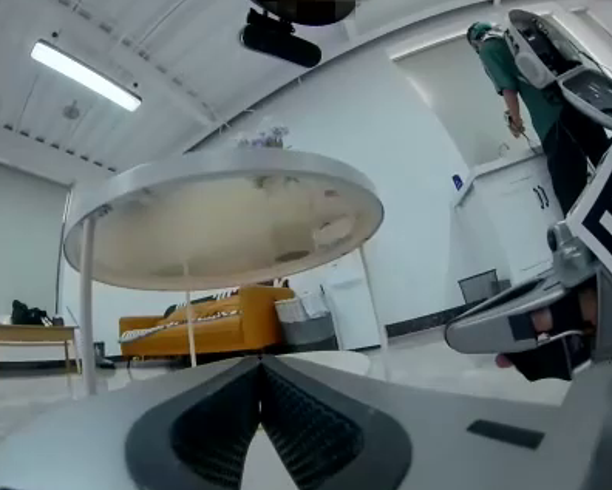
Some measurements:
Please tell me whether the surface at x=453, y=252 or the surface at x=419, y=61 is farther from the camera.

surface at x=419, y=61

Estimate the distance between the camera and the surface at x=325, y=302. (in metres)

1.42

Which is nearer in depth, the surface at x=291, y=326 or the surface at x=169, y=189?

surface at x=169, y=189

